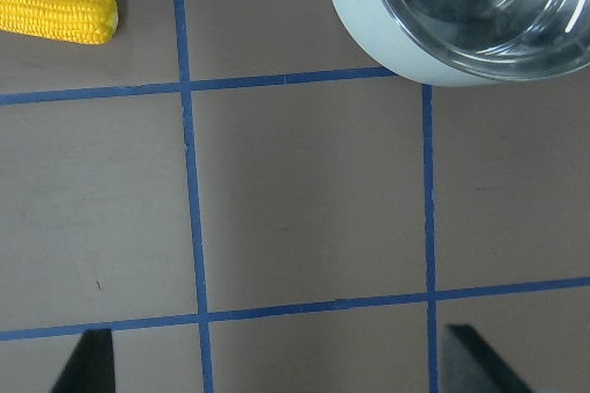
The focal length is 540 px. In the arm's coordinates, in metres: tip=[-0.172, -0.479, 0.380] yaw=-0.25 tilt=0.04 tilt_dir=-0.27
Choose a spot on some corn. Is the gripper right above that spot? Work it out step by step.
Corn: pixel (56, 11)
Going straight down, the gripper lands at: (228, 163)
Error right in the image ≈ -0.150 m
Error up in the image ≈ 0.143 m
Image right, in the arm's axes = (cos(yaw), sin(yaw)) = (cos(-0.25), sin(-0.25)) = (0.969, -0.247)
Image up, in the arm's axes = (-sin(yaw), cos(yaw)) = (0.247, 0.969)
Move = error right × image right + error up × image up = -0.150 × (0.969, -0.247) + 0.143 × (0.247, 0.969) = (-0.110, 0.176) m
Target = tip + move = (-0.172, -0.479) + (-0.110, 0.176) = (-0.282, -0.303) m
Distance to move = √((-0.110)² + 0.176²) = 0.208 m
Lined up (within 0.02 m)? 0.208 ≥ 0.02, so no
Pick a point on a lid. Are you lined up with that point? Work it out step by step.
Lid: pixel (505, 11)
Going straight down, the gripper lands at: (228, 163)
Error right in the image ≈ 0.249 m
Error up in the image ≈ 0.143 m
Image right, in the arm's axes = (cos(yaw), sin(yaw)) = (cos(-0.25), sin(-0.25)) = (0.969, -0.247)
Image up, in the arm's axes = (-sin(yaw), cos(yaw)) = (0.247, 0.969)
Move = error right × image right + error up × image up = 0.249 × (0.969, -0.247) + 0.143 × (0.247, 0.969) = (0.277, 0.077) m
Target = tip + move = (-0.172, -0.479) + (0.277, 0.077) = (0.105, -0.402) m
Distance to move = √(0.277² + 0.077²) = 0.288 m
Lined up (within 0.02 m)? 0.288 ≥ 0.02, so no
